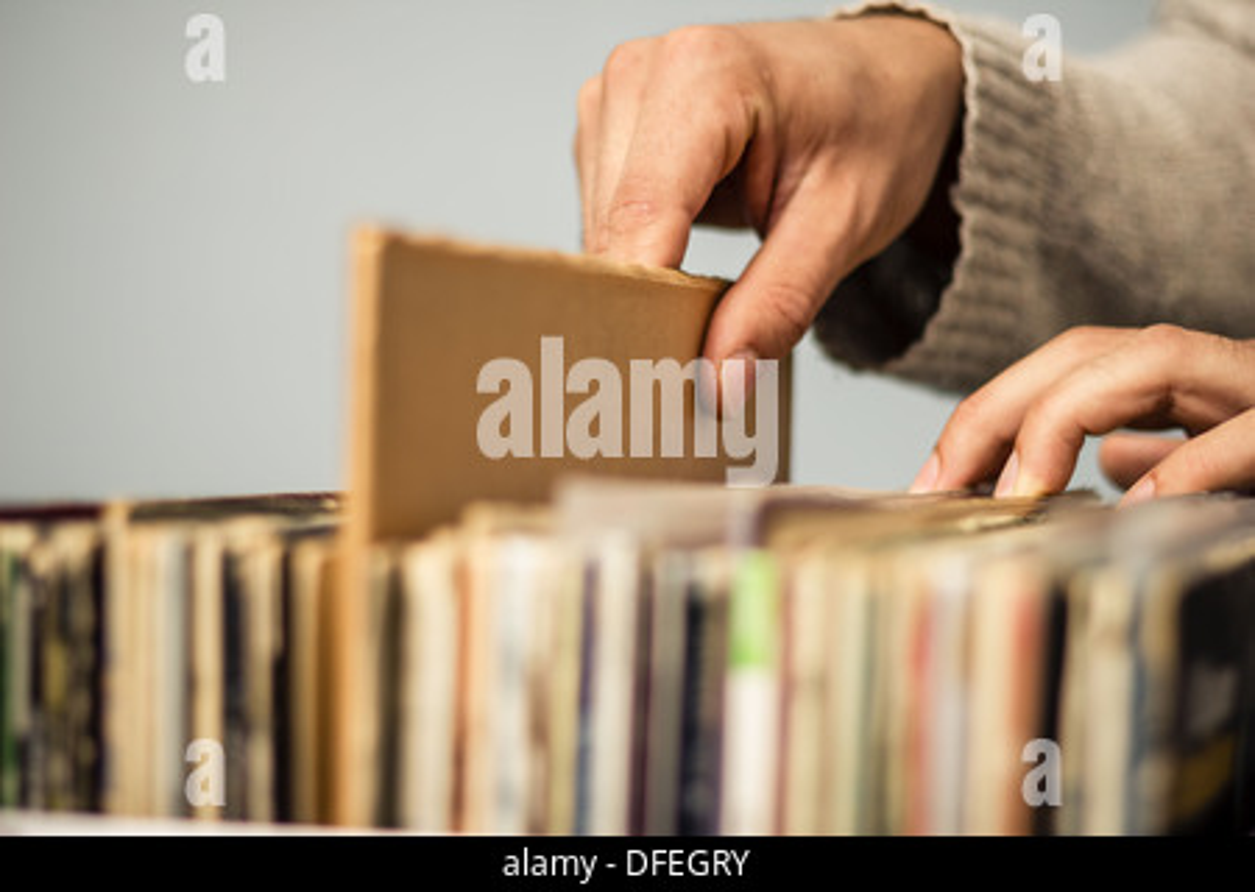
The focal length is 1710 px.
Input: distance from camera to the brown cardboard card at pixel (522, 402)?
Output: Looks like 53.3 cm.
